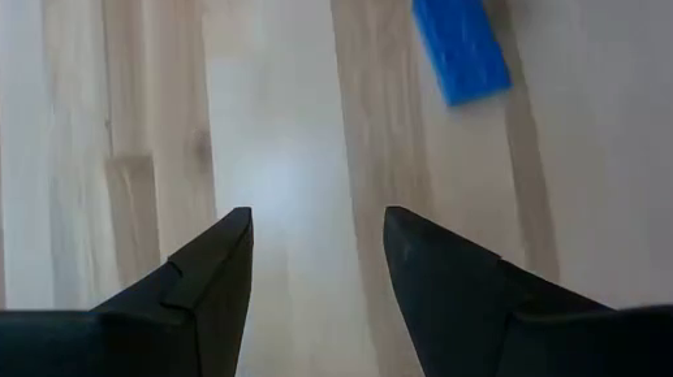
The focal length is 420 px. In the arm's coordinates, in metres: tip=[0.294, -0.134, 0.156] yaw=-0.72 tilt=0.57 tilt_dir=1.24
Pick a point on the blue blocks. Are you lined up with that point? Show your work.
Blue blocks: at (461, 43)
Where the gripper would land: (356, 229)
Error right in the image ≈ 0.061 m
Error up in the image ≈ 0.099 m
Image right, in the arm's axes = (cos(yaw), sin(yaw)) = (cos(-0.72), sin(-0.72)) = (0.752, -0.659)
Image up, in the arm's axes = (-sin(yaw), cos(yaw)) = (0.659, 0.752)
Move = error right * image right + error up * image up = 0.061 * (0.752, -0.659) + 0.099 * (0.659, 0.752) = (0.111, 0.034) m
Target = tip + move = (0.294, -0.134) + (0.111, 0.034) = (0.405, -0.100) m
Length of the move = sqrt(0.111^2 + 0.034^2) = 0.116 m
Lined up (within 0.02 m)? 0.116 >= 0.02, so no
